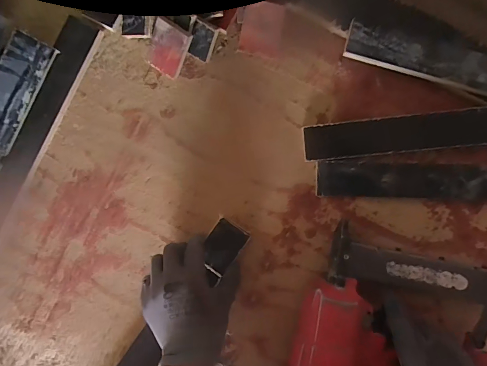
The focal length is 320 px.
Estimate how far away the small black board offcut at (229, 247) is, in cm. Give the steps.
Opposite edges: (238, 226), (207, 269)
Real size ≈ 6.9 cm
Size in pixels = √((238 - 207)² + (269 - 226)²) = 53 px
Depth = focal length × real size / size in pixels = 320 × 6.9 / 53 = 41.7 cm
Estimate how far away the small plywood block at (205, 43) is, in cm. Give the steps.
Opposite edges: (207, 23), (196, 58)
Real size ≈ 4.7 cm
Size in pixels = √((207 - 196)² + (58 - 23)²) = 37 px
Depth = focal length × real size / size in pixels = 320 × 4.7 / 37 = 40.6 cm
